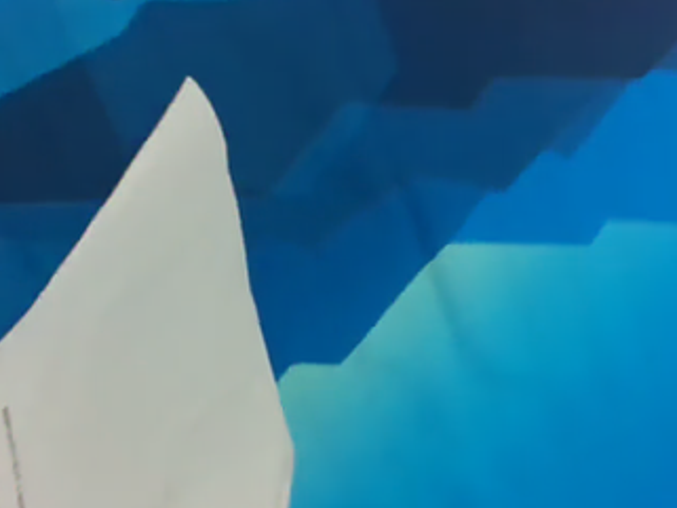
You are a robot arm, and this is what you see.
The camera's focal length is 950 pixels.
- Who is nearer to the camera, the point at (49, 83) or the point at (393, 479)?
- The point at (49, 83)
- What is the Euclidean distance between the point at (456, 329) and the point at (566, 188)?
- Around 11.8 cm
- What's the distance to the point at (498, 24) from the camera position?
- Around 59.6 cm
- how far apart the point at (393, 479) and the point at (435, 424)
- Around 4.8 cm
- what is distance of the point at (456, 329) to the camera
- Around 64.1 cm
- What is the depth value of the point at (566, 188)?
- Around 64.3 cm
- What distance is the point at (435, 424) from the camera at?
- Around 65.3 cm
- How far away from the viewer does the point at (441, 338) sit?
- Around 63.8 cm
